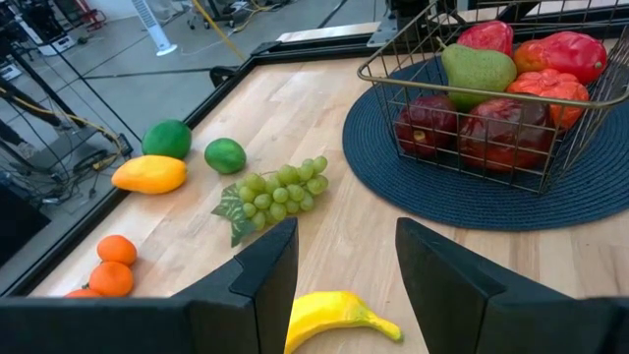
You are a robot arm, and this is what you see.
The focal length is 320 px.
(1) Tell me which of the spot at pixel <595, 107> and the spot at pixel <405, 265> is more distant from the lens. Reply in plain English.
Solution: The spot at pixel <595, 107>, I'd say.
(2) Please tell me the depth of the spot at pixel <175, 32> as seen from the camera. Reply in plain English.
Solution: It's about 473.3 centimeters away.
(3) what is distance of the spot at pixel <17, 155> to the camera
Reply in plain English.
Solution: 238.6 centimeters.
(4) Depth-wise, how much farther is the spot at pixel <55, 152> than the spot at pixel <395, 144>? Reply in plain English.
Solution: 225.0 centimeters farther.
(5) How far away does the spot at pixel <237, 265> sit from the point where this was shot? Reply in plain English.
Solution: Somewhere near 7.2 centimeters.
